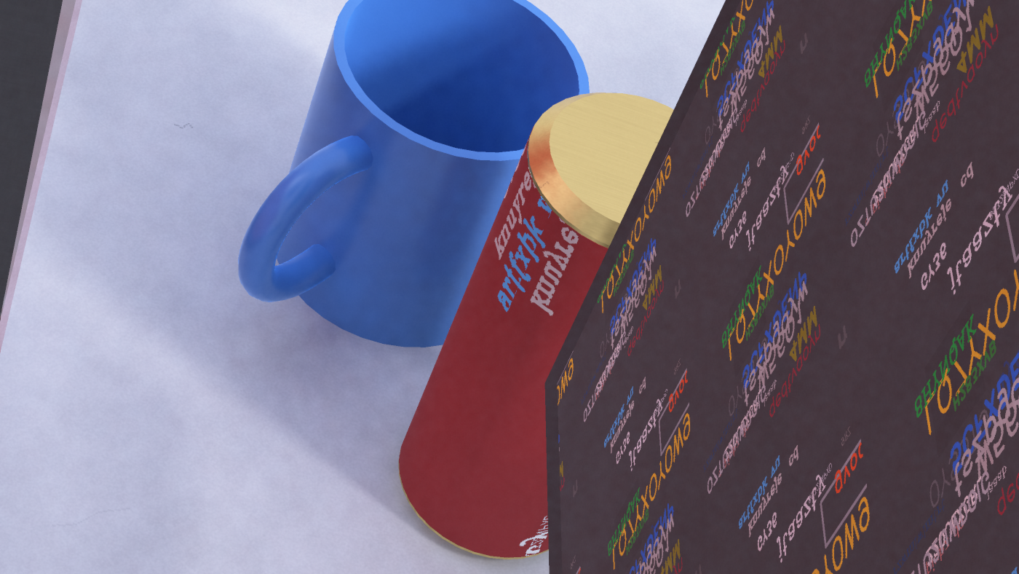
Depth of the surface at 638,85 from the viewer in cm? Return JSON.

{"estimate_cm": 79.1}

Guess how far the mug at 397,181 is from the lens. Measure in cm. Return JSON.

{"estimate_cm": 64.1}

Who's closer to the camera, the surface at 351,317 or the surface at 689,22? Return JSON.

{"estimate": "surface at 351,317"}

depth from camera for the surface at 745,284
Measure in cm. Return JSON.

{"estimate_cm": 42.8}

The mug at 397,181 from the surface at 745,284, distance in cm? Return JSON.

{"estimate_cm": 22.7}

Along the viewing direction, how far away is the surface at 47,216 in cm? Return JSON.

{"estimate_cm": 68.3}

